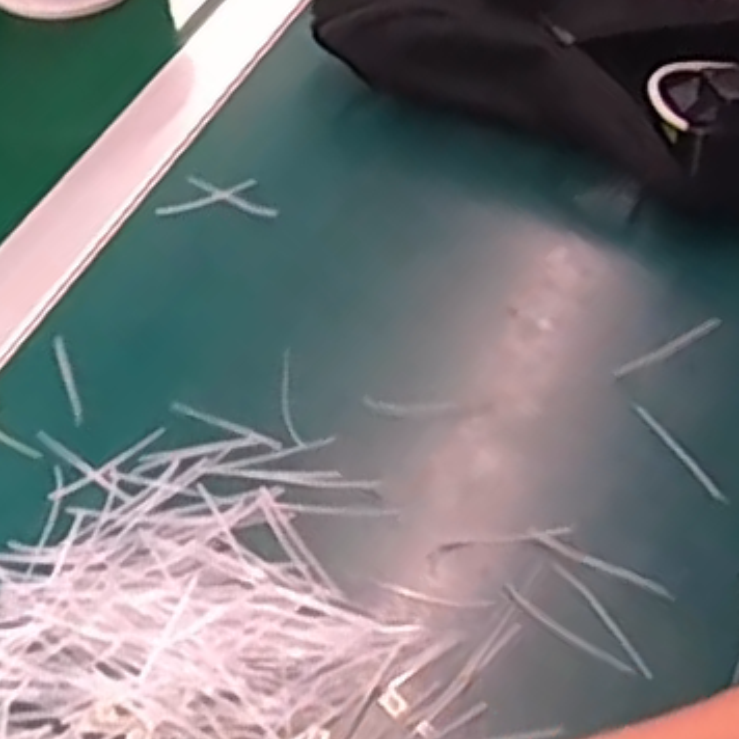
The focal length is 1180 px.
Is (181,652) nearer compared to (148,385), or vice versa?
(181,652)

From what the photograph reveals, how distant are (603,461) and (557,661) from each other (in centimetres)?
8.3

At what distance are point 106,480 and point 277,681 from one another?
104mm

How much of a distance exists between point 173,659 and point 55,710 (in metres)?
0.040

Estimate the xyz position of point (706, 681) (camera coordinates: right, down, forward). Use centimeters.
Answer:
(11.2, 10.3, 40.0)

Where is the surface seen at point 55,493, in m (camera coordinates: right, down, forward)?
(-0.115, 0.045, 0.444)

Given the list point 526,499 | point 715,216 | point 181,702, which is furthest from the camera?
point 715,216

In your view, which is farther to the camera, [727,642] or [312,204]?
[312,204]

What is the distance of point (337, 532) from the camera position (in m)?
0.436

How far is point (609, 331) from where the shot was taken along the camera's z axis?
489 millimetres

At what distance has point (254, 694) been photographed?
396 mm

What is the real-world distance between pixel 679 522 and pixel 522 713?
97 mm

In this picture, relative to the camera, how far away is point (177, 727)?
38.9 cm

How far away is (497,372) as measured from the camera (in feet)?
1.565

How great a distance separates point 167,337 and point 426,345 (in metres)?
0.107

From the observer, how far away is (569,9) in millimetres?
565

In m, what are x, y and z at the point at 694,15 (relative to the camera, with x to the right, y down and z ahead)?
(0.160, -0.174, 0.567)

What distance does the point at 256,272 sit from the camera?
1.697 feet

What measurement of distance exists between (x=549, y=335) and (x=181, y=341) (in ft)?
0.497

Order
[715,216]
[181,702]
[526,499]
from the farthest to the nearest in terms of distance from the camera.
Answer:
1. [715,216]
2. [526,499]
3. [181,702]

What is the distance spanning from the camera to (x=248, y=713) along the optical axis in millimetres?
392

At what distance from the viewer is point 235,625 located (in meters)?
0.408
